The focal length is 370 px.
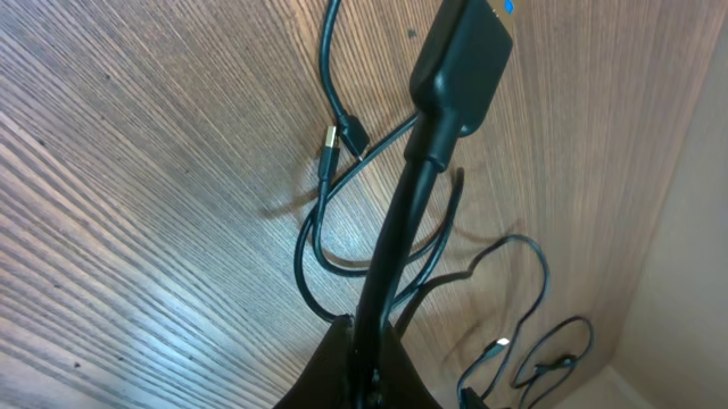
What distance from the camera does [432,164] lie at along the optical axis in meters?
0.082

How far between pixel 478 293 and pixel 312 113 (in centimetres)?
30.3

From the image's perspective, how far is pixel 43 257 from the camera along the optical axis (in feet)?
0.614

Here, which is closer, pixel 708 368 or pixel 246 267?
pixel 246 267

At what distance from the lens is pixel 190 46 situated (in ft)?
0.546

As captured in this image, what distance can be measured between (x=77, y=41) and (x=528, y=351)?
0.671 meters

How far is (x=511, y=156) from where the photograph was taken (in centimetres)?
31.3

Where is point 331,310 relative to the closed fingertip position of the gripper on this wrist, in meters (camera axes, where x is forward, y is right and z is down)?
(0.219, -0.027, 0.056)

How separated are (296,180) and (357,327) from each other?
0.524ft

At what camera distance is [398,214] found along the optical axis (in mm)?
82

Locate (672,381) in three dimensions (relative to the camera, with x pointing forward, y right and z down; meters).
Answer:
(0.763, 0.643, 0.367)

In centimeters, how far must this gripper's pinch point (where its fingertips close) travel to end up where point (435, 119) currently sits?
5.7

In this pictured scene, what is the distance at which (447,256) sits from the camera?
34.9 centimetres

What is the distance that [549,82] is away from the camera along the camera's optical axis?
0.939ft

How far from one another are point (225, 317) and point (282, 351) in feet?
0.241

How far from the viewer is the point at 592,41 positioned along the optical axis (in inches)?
11.15

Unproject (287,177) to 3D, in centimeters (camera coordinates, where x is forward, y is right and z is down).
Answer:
(22.6, -4.7, -1.7)

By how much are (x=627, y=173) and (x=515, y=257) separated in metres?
0.169

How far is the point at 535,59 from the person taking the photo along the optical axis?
0.876 feet

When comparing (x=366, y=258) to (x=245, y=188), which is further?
(x=366, y=258)

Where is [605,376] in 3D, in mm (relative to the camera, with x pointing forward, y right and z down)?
(957, 632, 449)

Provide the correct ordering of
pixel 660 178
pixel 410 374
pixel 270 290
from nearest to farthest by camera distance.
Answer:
pixel 410 374 < pixel 270 290 < pixel 660 178

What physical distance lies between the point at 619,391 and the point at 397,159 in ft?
3.451

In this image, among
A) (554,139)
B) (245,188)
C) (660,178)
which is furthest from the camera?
(660,178)

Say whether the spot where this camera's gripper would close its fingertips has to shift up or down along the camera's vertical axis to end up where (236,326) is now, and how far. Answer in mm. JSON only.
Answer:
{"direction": "down", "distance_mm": 57}

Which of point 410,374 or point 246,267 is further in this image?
point 246,267

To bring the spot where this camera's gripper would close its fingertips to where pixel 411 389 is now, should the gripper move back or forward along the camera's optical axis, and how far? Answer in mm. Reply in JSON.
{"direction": "back", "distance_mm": 35}
